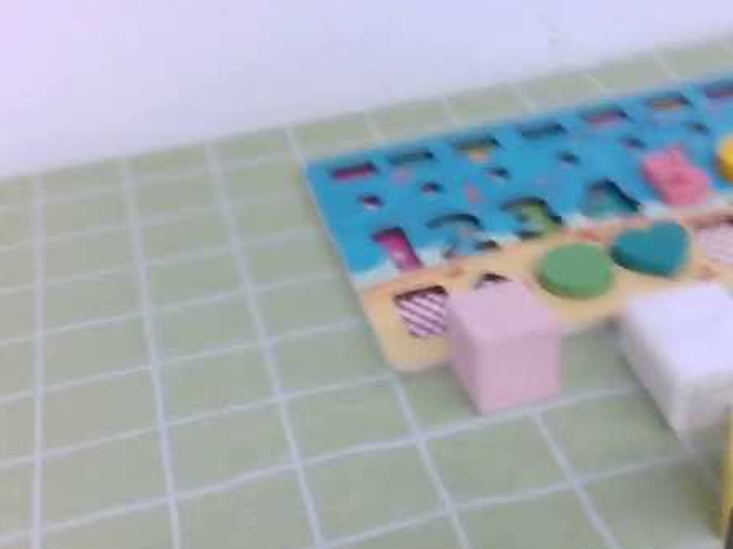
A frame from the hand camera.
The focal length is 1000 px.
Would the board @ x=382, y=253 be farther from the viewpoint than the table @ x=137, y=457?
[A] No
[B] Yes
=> B
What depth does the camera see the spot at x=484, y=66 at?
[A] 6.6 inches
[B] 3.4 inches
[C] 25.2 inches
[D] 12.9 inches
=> C
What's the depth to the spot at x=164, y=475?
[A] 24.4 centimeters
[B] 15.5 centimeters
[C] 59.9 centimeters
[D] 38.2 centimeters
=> D
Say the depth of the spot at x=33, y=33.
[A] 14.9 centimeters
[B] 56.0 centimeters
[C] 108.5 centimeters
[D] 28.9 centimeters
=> B
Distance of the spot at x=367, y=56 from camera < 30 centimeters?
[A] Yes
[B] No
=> B
